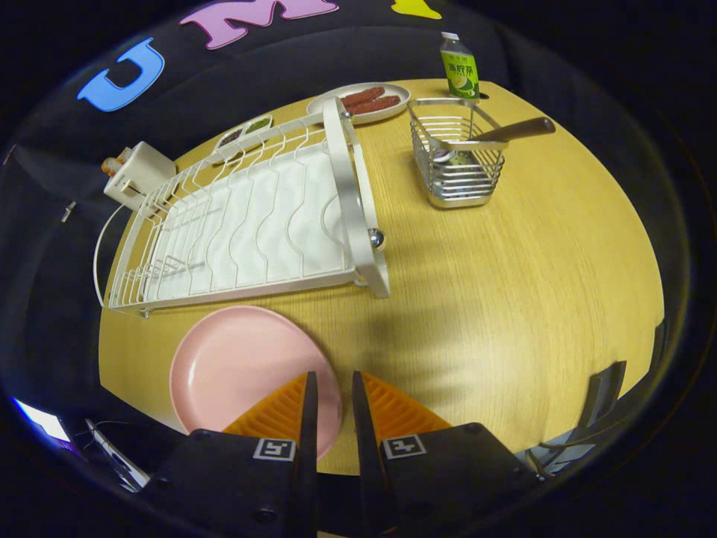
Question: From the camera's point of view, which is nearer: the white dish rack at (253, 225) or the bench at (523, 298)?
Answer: bench

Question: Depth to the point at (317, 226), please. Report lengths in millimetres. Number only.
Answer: 269

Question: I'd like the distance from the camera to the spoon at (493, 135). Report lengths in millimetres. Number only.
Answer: 139

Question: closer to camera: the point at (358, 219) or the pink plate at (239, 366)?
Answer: point at (358, 219)

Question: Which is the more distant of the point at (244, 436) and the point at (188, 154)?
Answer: point at (188, 154)

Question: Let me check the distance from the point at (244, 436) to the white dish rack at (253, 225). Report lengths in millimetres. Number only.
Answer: 287

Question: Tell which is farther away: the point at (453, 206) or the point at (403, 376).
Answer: point at (453, 206)

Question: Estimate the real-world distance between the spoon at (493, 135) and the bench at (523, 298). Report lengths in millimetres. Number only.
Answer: 159

